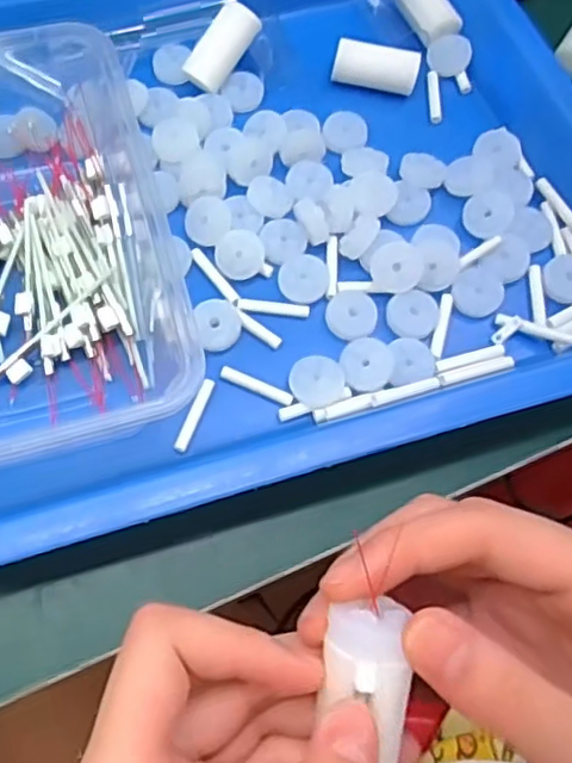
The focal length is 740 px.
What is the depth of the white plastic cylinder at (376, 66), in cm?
35.7
